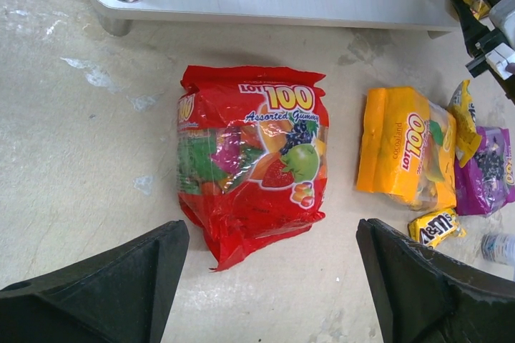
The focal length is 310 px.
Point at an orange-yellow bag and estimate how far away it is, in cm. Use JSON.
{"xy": [405, 146], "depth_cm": 34.9}
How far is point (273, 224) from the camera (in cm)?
28.7
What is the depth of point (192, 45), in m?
0.283
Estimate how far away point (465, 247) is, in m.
0.554
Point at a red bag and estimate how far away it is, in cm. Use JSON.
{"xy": [251, 161], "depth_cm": 23.4}
